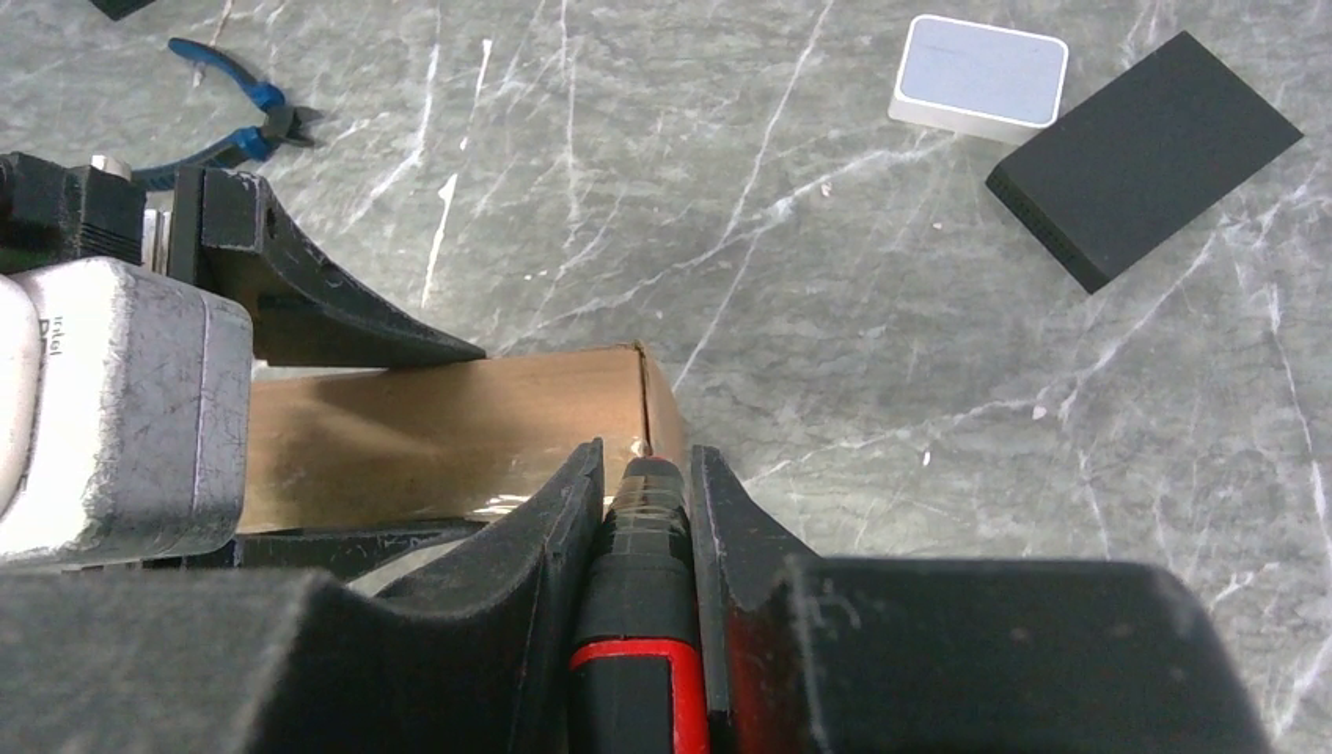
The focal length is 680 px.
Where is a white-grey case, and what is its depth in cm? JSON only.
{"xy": [977, 71], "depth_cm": 44.7}
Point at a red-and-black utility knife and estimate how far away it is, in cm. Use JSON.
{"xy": [636, 630], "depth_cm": 9.3}
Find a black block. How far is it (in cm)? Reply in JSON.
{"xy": [1144, 157], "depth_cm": 42.0}
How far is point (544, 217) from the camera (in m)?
0.469
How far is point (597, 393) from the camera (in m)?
0.246
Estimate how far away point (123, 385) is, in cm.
9.2
